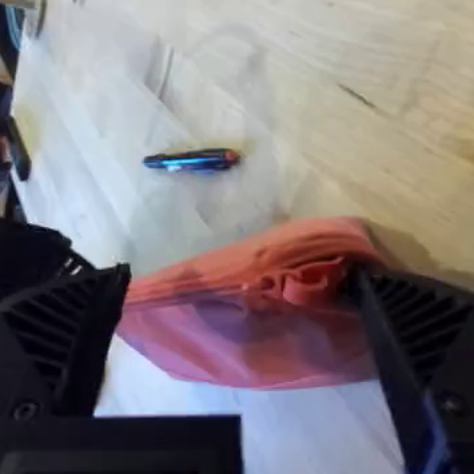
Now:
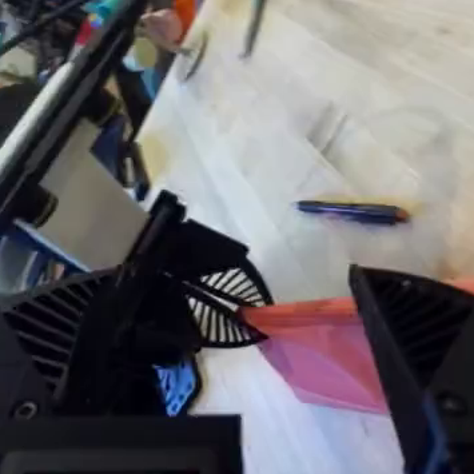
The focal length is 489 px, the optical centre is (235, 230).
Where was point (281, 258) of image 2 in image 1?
[143, 222]
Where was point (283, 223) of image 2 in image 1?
[140, 183]
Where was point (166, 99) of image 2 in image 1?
[25, 62]
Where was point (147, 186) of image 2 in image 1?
[28, 163]
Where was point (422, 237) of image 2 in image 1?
[254, 178]
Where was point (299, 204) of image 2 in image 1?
[149, 161]
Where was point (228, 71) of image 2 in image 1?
[69, 18]
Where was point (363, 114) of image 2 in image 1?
[186, 44]
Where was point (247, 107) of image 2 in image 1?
[91, 56]
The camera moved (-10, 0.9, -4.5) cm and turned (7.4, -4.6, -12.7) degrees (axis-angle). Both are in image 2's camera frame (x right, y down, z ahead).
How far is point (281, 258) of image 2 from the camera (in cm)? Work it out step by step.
Same point in image 1: (143, 222)
Lens distortion: small
With the camera's turn undone = (143, 222) rotated by (-7.4, 4.6, 12.7) degrees = (180, 269)
Parallax in x = 180 − 281 = -101 px
Pixels from centre = 180 − 235 = -55 px
Depth = (focal length × move right − pixels from centre × move ahead) ÷ parallax = (489 × (-10) − (-55) × (-4.5)) ÷ (-101) = (-4890 − 247.5) ÷ (-101) = -5137.5 ÷ (-101) = 50.9 cm
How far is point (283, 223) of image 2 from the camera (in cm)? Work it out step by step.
Same point in image 1: (140, 183)
Lens distortion: small
With the camera's turn undone = (140, 183) rotated by (-7.4, 4.6, 12.7) degrees = (186, 231)
Parallax in x = 186 − 283 = -97 px
Pixels from centre = 186 − 235 = -49 px
Depth = (focal length × move right − pixels from centre × move ahead) ÷ parallax = (489 × (-10) − (-49) × (-4.5)) ÷ (-97) = (-4890 − 220.5) ÷ (-97) = -5110.5 ÷ (-97) = 52.7 cm
